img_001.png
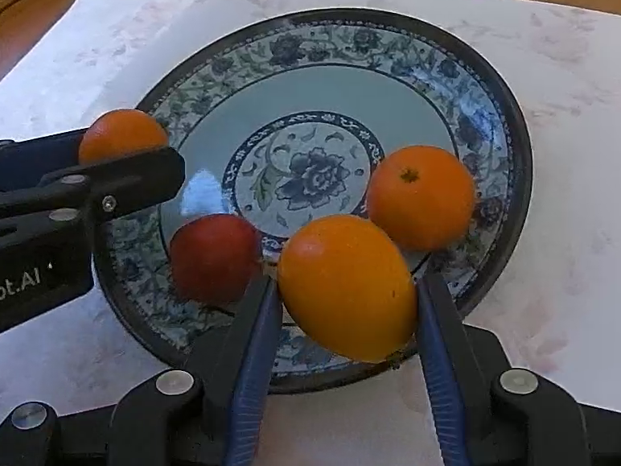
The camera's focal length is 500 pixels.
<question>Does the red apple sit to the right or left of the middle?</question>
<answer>left</answer>
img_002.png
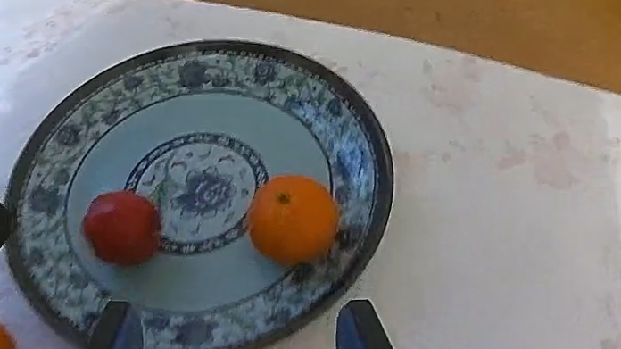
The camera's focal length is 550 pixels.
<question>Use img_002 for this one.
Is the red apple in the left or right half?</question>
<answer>left</answer>
